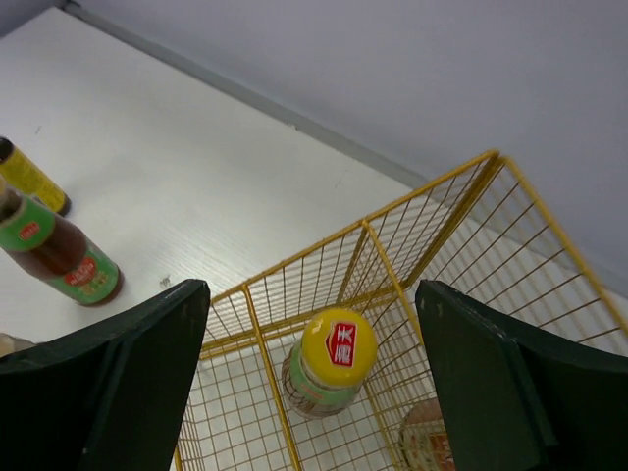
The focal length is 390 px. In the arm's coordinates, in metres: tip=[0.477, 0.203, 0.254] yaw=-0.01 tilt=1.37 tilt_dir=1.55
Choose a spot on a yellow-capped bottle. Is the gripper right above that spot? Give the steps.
Yellow-capped bottle: at (326, 367)
Spot straight below the gripper: (308, 315)
Error right in the image ~ 0.007 m
Error up in the image ~ -0.024 m
Image right, in the arm's axes = (cos(yaw), sin(yaw)) = (cos(-0.01), sin(-0.01)) = (1.000, -0.010)
Image up, in the arm's axes = (-sin(yaw), cos(yaw)) = (0.010, 1.000)
Move = error right * image right + error up * image up = 0.007 * (1.000, -0.010) + (-0.024) * (0.010, 1.000) = (0.007, -0.024) m
New position = tip + move = (0.477, 0.203) + (0.007, -0.024) = (0.484, 0.179) m
Length of the move = sqrt(0.007**2 + (-0.024)**2) = 0.025 m
Lined up (within 0.02 m)? 0.025 >= 0.02, so no
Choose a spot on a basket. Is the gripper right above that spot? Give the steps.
Basket: at (540, 280)
Spot straight below the gripper: (308, 315)
Error right in the image ~ 0.262 m
Error up in the image ~ 0.111 m
Image right, in the arm's axes = (cos(yaw), sin(yaw)) = (cos(-0.01), sin(-0.01)) = (1.000, -0.010)
Image up, in the arm's axes = (-sin(yaw), cos(yaw)) = (0.010, 1.000)
Move = error right * image right + error up * image up = 0.262 * (1.000, -0.010) + 0.111 * (0.010, 1.000) = (0.263, 0.108) m
New position = tip + move = (0.477, 0.203) + (0.263, 0.108) = (0.740, 0.311) m
Length of the move = sqrt(0.263**2 + 0.108**2) = 0.284 m
Lined up (within 0.02 m)? 0.284 >= 0.02, so no
